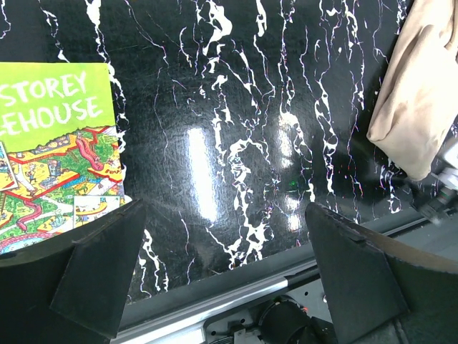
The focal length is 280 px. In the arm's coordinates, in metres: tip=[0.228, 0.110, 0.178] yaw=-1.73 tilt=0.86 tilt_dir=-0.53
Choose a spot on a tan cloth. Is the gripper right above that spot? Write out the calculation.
Tan cloth: pixel (416, 111)
Where the gripper would land: (168, 179)
Gap right in the image: about 0.348 m
Gap up in the image: about 0.090 m
Image right, in the arm's axes = (cos(yaw), sin(yaw)) = (cos(-1.73), sin(-1.73)) = (-0.159, -0.987)
Image up, in the arm's axes = (-sin(yaw), cos(yaw)) = (0.987, -0.159)
Move = gap right * image right + gap up * image up = 0.348 * (-0.159, -0.987) + 0.090 * (0.987, -0.159) = (0.033, -0.358) m
Goal = tip + move = (0.228, 0.110) + (0.033, -0.358) = (0.261, -0.248) m
Distance to move = sqrt(0.033^2 + (-0.358)^2) = 0.360 m
Lined up (within 0.02 m)? 0.360 >= 0.02, so no
